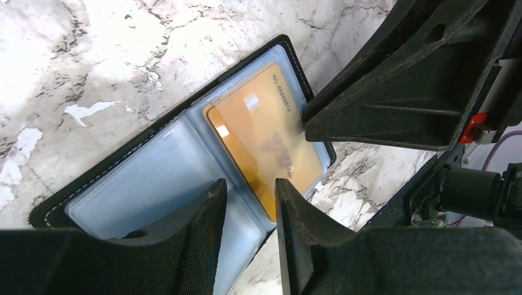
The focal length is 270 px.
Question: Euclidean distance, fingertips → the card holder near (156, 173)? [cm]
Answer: Around 5.0 cm

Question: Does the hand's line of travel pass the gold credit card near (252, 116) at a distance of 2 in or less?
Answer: Yes

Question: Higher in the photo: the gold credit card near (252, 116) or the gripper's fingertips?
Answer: The gold credit card near (252, 116)

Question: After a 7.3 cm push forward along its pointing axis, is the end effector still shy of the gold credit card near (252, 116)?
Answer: No

